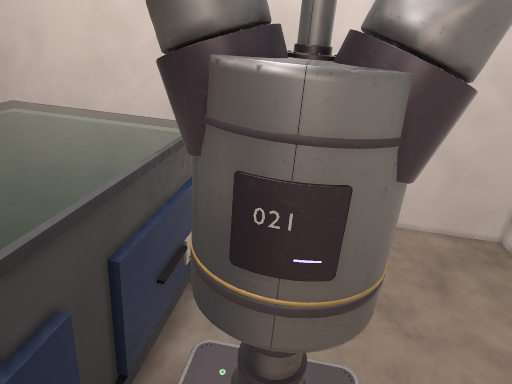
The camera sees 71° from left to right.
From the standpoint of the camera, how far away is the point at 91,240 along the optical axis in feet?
3.143

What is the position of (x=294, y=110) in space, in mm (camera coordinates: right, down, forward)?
(43, -91, 404)

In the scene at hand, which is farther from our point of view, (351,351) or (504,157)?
(504,157)

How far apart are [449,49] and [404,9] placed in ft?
0.228

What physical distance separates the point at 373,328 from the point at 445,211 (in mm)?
1329

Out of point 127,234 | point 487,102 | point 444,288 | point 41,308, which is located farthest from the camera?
point 487,102

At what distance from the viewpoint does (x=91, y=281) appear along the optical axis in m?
0.987

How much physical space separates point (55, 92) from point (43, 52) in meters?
0.292

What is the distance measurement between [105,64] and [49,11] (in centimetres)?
51.6

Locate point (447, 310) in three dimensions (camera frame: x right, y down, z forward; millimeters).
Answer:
(1001, 620, 1888)

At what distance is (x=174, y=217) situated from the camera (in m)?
1.463

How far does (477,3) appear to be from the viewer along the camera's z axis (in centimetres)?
39.0

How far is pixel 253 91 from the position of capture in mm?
413

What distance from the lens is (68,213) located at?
0.815 metres

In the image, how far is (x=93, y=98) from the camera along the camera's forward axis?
2.770 meters

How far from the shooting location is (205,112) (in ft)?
1.560

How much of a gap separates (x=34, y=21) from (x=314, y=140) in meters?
3.019

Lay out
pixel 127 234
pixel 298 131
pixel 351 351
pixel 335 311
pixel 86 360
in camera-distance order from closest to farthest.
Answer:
pixel 298 131 → pixel 335 311 → pixel 86 360 → pixel 127 234 → pixel 351 351

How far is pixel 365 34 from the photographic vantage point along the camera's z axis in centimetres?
44.3

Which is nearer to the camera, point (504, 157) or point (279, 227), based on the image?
point (279, 227)

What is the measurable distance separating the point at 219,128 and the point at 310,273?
0.225 metres

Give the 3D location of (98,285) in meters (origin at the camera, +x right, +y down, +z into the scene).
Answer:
(-0.448, 0.266, 1.026)
